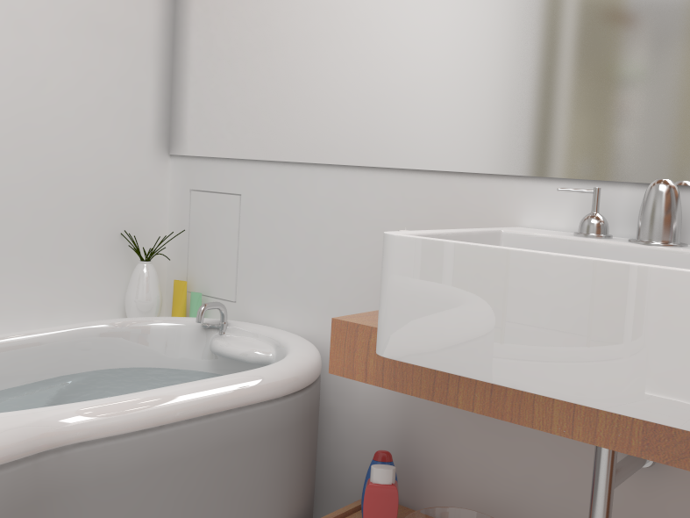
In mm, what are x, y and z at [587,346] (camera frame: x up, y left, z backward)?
(-128, -356, -1126)

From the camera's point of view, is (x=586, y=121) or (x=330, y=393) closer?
(x=586, y=121)

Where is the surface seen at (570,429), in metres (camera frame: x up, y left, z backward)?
(-0.30, -0.40, -1.35)

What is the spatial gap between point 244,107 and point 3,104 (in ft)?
2.14

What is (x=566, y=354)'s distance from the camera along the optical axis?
1.15 m

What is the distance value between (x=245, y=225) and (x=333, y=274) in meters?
0.38

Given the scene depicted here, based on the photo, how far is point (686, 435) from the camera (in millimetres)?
1223

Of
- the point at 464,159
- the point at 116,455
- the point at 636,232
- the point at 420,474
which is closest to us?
the point at 116,455

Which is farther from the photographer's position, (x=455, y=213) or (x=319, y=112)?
(x=319, y=112)

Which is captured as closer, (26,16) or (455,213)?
(455,213)

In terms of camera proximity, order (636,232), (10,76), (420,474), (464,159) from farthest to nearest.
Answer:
1. (10,76)
2. (420,474)
3. (464,159)
4. (636,232)

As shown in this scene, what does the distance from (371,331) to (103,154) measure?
1195 millimetres

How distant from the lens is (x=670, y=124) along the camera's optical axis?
155 cm

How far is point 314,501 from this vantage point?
88.5 inches

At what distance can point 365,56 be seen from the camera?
6.69 ft

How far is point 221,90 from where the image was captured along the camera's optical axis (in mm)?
2402

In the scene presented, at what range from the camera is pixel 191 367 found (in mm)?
2275

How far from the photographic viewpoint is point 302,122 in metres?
2.20

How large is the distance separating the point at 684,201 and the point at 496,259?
571mm

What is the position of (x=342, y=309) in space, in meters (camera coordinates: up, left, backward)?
(-0.14, 0.01, -2.14)

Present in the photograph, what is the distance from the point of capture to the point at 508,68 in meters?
1.78

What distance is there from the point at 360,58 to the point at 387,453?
102 cm

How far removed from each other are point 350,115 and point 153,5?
2.73 ft
